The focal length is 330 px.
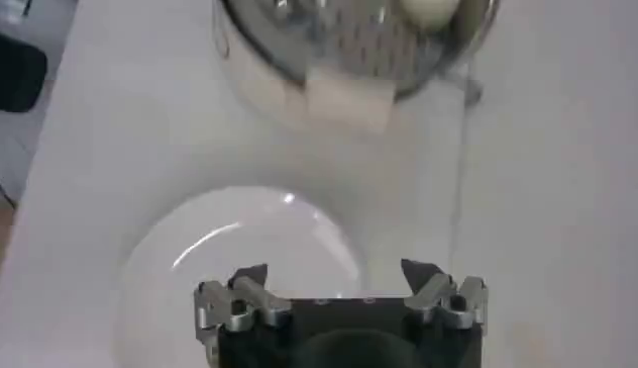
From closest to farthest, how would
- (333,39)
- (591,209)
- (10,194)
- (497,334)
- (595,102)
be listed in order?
(333,39) < (497,334) < (591,209) < (595,102) < (10,194)

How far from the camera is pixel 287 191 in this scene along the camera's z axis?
445 millimetres

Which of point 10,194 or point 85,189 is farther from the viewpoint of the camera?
point 10,194

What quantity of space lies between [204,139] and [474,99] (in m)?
0.465

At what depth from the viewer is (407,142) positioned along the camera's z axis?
1.780ft

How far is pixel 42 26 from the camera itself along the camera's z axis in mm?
825

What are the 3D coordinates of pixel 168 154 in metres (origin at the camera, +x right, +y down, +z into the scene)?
(-0.195, -0.038, 0.426)

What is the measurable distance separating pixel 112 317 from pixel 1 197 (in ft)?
2.207

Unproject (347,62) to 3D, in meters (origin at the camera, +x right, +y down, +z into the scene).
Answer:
(0.031, -0.131, 0.356)

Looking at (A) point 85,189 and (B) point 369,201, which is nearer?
(A) point 85,189

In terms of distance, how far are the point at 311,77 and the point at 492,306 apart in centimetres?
41.0

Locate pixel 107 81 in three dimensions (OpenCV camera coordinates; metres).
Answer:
(-0.266, -0.129, 0.414)

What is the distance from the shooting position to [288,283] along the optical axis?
1.480 ft

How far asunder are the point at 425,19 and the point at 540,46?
1.275ft

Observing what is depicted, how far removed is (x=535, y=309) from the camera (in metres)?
0.434

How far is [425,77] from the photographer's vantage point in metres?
0.361

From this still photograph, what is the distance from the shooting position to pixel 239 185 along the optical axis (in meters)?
0.450

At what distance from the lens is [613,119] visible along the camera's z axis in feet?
2.119

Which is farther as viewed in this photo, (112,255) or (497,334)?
(497,334)

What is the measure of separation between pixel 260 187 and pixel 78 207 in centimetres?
21.6

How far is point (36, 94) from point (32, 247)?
0.621 m

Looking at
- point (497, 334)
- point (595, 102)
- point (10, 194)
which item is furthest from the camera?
point (10, 194)

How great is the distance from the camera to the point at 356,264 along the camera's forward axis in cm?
47.3
